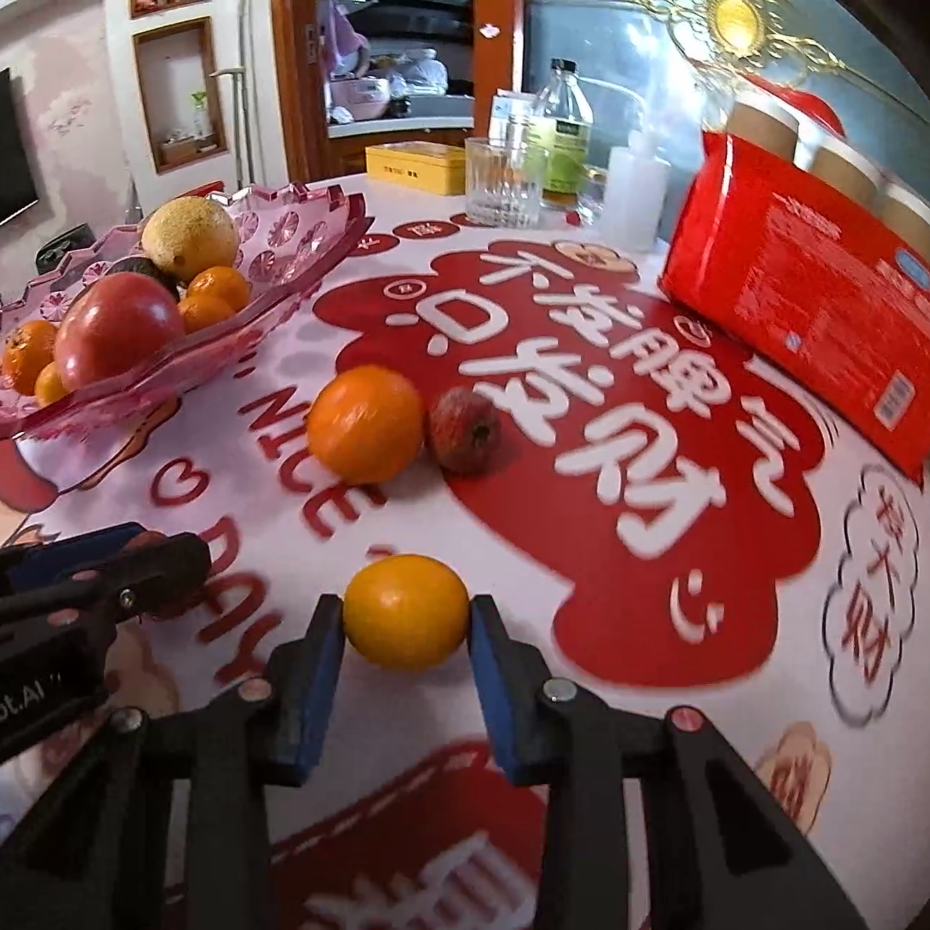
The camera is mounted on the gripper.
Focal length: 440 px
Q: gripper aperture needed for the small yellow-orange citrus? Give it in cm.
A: ~3.4 centimetres
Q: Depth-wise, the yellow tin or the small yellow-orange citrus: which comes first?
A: The small yellow-orange citrus
